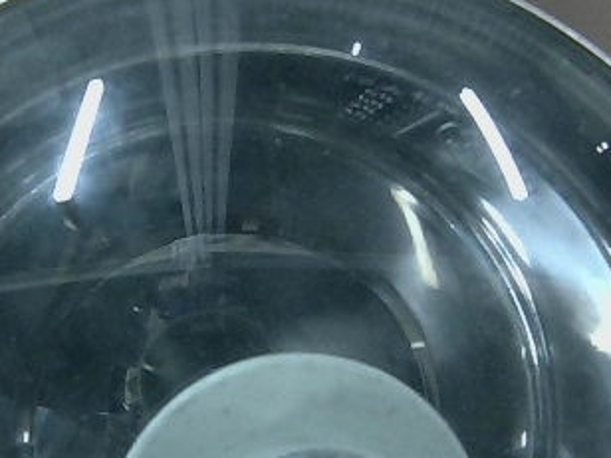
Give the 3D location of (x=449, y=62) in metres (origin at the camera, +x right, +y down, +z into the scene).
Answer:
(0.030, -0.035, 0.196)

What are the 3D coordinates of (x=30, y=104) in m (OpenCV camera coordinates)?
(-0.058, -0.027, 0.193)

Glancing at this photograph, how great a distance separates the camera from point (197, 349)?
0.674ft

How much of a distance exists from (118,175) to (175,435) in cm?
6.5

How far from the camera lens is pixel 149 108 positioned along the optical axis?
0.199 m

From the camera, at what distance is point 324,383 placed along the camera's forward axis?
16.6 centimetres

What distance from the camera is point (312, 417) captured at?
164 mm

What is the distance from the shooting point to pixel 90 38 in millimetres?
191

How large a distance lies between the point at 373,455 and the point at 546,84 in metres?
0.086

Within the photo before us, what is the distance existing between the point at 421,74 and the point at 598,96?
3.6cm

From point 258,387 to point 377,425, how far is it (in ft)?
0.074

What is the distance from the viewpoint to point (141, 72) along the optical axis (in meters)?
0.196

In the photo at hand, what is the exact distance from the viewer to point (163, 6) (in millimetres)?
191

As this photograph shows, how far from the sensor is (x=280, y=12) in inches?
7.66

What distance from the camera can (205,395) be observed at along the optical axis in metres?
0.164

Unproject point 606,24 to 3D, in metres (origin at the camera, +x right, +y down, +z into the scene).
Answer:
(0.111, -0.075, 0.350)

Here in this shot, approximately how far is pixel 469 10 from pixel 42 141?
0.307 ft
